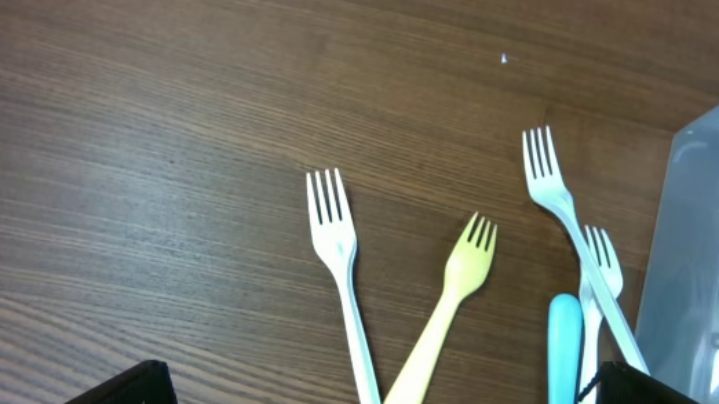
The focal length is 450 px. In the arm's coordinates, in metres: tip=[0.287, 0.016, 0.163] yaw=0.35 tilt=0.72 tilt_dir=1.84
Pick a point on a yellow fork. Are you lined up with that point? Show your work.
Yellow fork: pixel (442, 320)
Spot straight below the gripper: (365, 357)
Gap right in the picture ~ 0.046 m
Gap up in the picture ~ 0.021 m
Picture right, in the arm's axes = (cos(yaw), sin(yaw)) = (cos(0.35), sin(0.35)) = (0.939, 0.343)
Picture up, in the arm's axes = (-sin(yaw), cos(yaw)) = (-0.343, 0.939)
Move = gap right * picture right + gap up * picture up = 0.046 * (0.939, 0.343) + 0.021 * (-0.343, 0.939) = (0.036, 0.035) m
Goal = tip + move = (0.287, 0.016) + (0.036, 0.035) = (0.323, 0.051) m
Distance to move = sqrt(0.036**2 + 0.035**2) = 0.050 m
Lined up (within 0.02 m)? 0.050 >= 0.02, so no
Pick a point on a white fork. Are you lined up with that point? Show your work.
White fork: pixel (346, 293)
Spot straight below the gripper: (365, 357)
Gap right in the picture ~ -0.012 m
Gap up in the picture ~ 0.036 m
Picture right, in the arm's axes = (cos(yaw), sin(yaw)) = (cos(0.35), sin(0.35)) = (0.939, 0.343)
Picture up, in the arm's axes = (-sin(yaw), cos(yaw)) = (-0.343, 0.939)
Move = gap right * picture right + gap up * picture up = -0.012 * (0.939, 0.343) + 0.036 * (-0.343, 0.939) = (-0.024, 0.030) m
Goal = tip + move = (0.287, 0.016) + (-0.024, 0.030) = (0.263, 0.046) m
Distance to move = sqrt((-0.024)**2 + 0.030**2) = 0.038 m
Lined up (within 0.02 m)? 0.038 >= 0.02, so no
